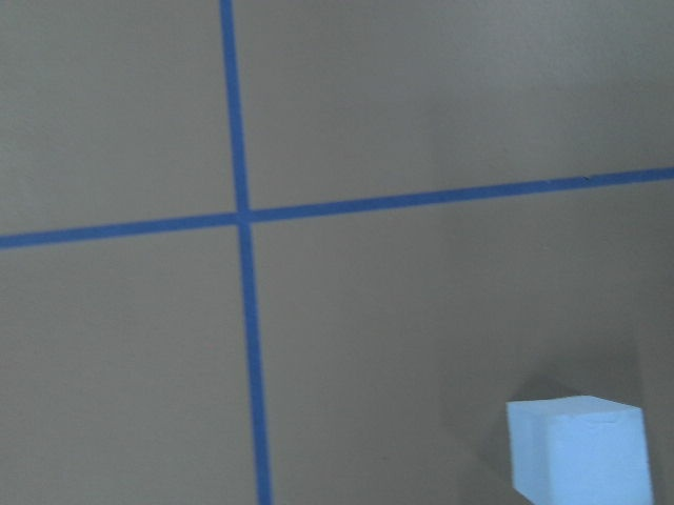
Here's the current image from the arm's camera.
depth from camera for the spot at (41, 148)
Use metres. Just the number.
0.326
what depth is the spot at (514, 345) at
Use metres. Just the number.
0.341
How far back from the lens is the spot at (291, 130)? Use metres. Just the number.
0.341
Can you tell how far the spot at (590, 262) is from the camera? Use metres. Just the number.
0.351
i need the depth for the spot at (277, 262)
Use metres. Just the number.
0.333
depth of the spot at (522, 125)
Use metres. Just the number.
0.355
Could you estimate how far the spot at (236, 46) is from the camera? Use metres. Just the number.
0.343
